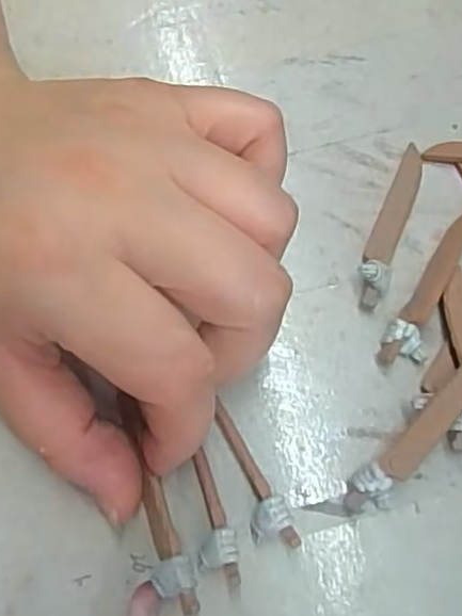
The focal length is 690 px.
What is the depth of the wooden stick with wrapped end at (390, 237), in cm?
21.8
